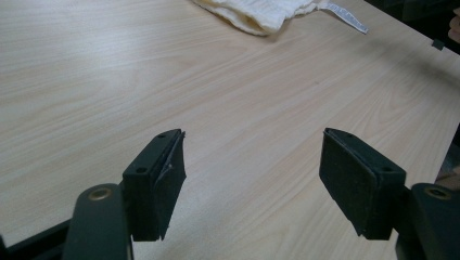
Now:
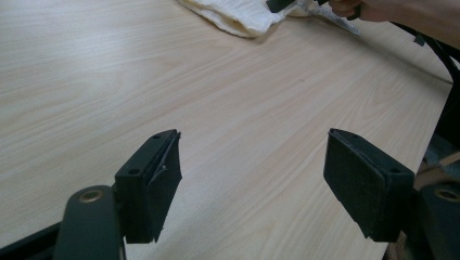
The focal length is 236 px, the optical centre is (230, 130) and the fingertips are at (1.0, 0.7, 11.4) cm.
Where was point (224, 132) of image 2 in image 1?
[238, 133]
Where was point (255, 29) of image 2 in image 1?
[269, 27]
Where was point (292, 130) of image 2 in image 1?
[306, 133]
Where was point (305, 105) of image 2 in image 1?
[320, 108]
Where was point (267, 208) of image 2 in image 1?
[281, 211]
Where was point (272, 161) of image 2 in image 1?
[287, 164]
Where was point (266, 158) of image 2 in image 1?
[280, 160]
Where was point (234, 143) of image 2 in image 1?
[249, 144]
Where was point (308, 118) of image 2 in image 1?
[323, 121]
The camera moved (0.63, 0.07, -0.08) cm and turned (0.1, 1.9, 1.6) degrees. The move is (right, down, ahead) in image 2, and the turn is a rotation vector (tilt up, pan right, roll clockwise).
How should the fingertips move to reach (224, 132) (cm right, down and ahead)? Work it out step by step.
Match in image 1: (238, 133)
Lens distortion: small
With the camera's turn undone = (238, 133) rotated by (-0.1, -1.9, -1.6) degrees = (230, 133)
Shift in x = 230 - 224 = 6 px, too small to triangulate
Depth: about 20.5 cm
Right of the camera = (x - centre x) * depth / focal length = (224 - 230) * 20.5 / 236 = -0.5 cm
Down from the camera = (y - centre y) * depth / focal length = (132 - 130) * 20.5 / 236 = 0.2 cm
From the fingertips = (right, down, depth) - fingertips = (-0.5, 0.2, 20.5) - (1.0, 0.7, 11.4) = (-1.5, -0.5, 9.1) cm
Is that point where the fingertips would close? no
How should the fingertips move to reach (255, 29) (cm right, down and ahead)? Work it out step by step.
Match in image 1: (269, 27)
Lens distortion: small
With the camera's turn undone = (269, 27) rotated by (-0.1, -1.9, -1.6) degrees = (258, 27)
Shift in x = 258 - 255 = 3 px, too small to triangulate
Depth: about 30.5 cm
Right of the camera = (x - centre x) * depth / focal length = (255 - 230) * 30.5 / 236 = 3.2 cm
Down from the camera = (y - centre y) * depth / focal length = (29 - 130) * 30.5 / 236 = -13.1 cm
From the fingertips = (right, down, depth) - fingertips = (3.2, -13.1, 30.5) - (1.0, 0.7, 11.4) = (2.2, -13.8, 19.1) cm
Is that point where the fingertips would close? no
